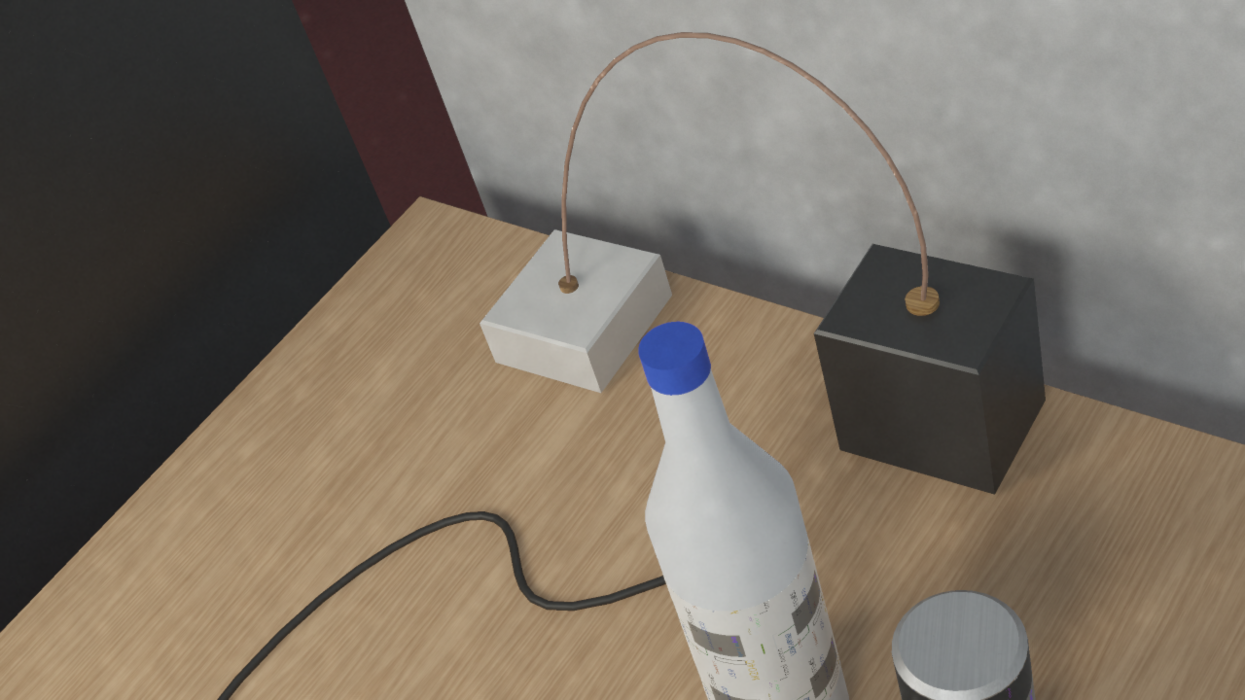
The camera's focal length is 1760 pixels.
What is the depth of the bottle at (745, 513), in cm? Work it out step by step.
Physical span ≈ 7.4 cm
Endpoints: (650, 539), (797, 500)
Apparent span = sqrt((797 - 650)^2 + (539 - 500)^2) = 152 px
Depth = focal length * physical span / apparent span = 1760 * 7.4 / 152 = 85.7 cm
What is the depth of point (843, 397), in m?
1.07
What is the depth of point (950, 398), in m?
1.02
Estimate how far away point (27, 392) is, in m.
1.23
